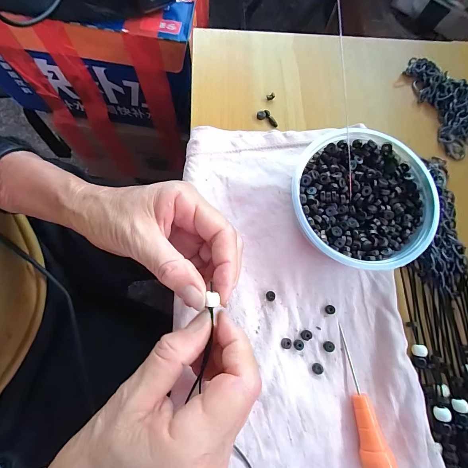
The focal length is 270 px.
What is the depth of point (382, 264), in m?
0.201
